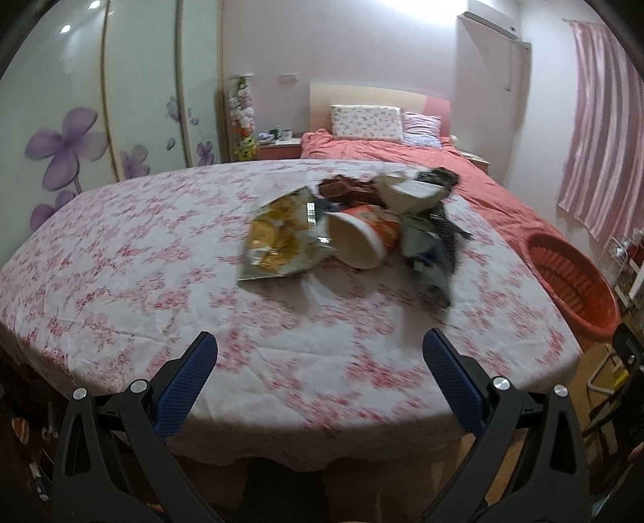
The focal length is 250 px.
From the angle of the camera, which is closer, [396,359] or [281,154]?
[396,359]

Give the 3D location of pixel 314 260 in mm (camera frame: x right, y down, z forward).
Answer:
(-5, -3, 225)

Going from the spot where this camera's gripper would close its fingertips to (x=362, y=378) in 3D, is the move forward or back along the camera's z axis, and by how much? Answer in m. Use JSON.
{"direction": "forward", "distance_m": 0.021}

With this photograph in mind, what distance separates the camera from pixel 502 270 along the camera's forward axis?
24.3cm

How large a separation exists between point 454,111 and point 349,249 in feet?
9.501

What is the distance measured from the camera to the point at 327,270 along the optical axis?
240mm

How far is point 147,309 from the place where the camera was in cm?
19.0

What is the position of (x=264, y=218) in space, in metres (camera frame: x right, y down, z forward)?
(-0.064, -0.051, 0.277)

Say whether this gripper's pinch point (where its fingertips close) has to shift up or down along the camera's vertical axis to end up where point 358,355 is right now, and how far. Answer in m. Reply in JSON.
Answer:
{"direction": "down", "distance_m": 0.031}

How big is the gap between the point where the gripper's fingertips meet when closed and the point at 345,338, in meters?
0.056

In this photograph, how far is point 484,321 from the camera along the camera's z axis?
186 mm

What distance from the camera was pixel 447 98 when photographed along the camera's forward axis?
2011 millimetres

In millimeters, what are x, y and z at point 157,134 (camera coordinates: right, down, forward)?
(-1027, -816, 1168)

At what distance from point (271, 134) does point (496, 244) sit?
2324 millimetres

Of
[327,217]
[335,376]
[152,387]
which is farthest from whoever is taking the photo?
[327,217]

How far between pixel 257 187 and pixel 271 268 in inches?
9.38

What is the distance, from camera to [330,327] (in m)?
0.187

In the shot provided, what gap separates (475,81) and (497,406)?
10.608ft

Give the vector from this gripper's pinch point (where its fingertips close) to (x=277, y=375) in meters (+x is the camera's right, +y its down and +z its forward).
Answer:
(-0.028, 0.041, 0.022)

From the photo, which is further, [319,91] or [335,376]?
[319,91]

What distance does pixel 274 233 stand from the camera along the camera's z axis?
262 millimetres

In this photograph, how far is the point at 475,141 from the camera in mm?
2276

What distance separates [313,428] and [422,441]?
8.4 cm

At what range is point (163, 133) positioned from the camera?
1.223m

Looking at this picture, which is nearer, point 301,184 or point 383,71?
point 301,184

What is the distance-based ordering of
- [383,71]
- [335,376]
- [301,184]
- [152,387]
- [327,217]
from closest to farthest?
1. [152,387]
2. [335,376]
3. [327,217]
4. [301,184]
5. [383,71]

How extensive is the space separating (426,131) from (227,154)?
2.061 meters
